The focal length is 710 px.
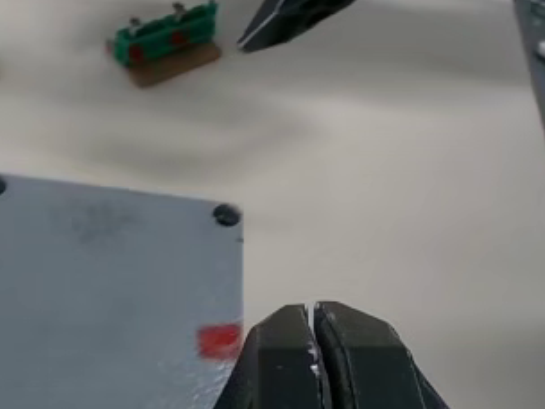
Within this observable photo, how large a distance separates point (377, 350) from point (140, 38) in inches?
9.36

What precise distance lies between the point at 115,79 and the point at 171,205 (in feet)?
0.391

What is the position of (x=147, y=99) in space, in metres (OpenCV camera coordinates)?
(-0.051, -0.042, 0.290)

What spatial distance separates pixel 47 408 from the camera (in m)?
0.150

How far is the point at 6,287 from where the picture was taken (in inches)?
6.52

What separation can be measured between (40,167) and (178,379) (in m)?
0.126

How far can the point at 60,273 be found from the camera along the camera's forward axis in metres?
0.171

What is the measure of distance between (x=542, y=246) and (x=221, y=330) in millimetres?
172

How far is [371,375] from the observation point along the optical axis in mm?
72

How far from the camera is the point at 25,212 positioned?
180mm

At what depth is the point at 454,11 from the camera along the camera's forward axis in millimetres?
386

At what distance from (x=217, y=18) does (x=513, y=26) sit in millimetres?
166

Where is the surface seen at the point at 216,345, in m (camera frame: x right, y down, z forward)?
(-0.014, 0.034, 0.168)

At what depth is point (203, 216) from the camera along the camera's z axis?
0.630 ft

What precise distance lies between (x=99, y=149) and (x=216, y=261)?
0.104 metres

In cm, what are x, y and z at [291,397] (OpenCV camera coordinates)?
(0.2, 1.9, 6.8)

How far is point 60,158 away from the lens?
0.852ft

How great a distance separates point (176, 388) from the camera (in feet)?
0.521
